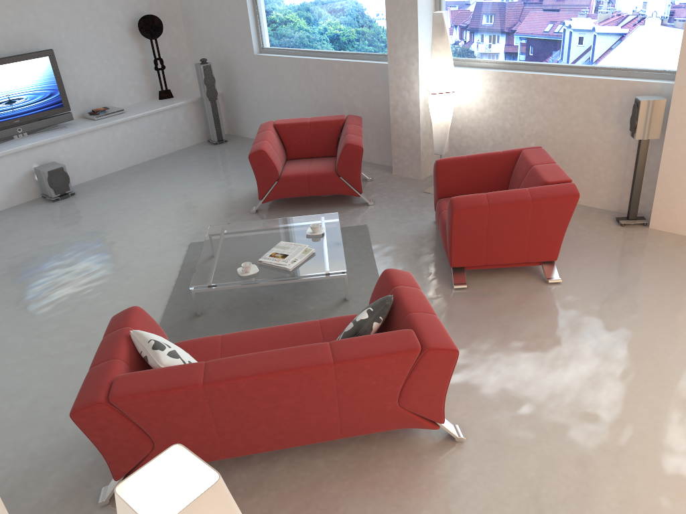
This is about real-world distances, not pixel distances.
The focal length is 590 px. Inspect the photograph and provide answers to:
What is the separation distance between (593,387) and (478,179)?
222 centimetres

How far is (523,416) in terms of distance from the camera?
10.9ft

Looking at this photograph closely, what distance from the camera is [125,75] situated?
27.0 feet

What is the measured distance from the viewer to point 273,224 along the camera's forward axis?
521 centimetres

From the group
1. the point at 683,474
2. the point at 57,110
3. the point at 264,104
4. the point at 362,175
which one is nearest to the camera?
the point at 683,474

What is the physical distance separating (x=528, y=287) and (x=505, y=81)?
2.30m

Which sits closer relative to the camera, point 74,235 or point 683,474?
point 683,474

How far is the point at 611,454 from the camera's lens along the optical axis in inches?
120

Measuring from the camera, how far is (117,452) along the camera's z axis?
2821 millimetres

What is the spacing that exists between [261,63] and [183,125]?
147 cm

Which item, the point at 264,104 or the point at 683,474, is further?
the point at 264,104

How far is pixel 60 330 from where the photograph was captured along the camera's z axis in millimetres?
4512

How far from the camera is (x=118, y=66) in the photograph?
26.7 ft

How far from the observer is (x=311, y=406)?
2858 mm

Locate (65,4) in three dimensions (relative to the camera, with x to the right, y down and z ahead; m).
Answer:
(-3.46, -3.16, 7.42)

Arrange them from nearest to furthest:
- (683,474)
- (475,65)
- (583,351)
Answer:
(683,474), (583,351), (475,65)

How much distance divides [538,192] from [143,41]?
249 inches

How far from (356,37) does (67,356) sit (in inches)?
185

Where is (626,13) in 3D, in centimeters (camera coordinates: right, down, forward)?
(236, -202, 494)

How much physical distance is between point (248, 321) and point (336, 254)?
0.84 m

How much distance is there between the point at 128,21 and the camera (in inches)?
318

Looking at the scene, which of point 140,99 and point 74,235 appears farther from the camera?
point 140,99

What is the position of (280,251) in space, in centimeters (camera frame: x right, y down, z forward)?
(-49, -4, 466)
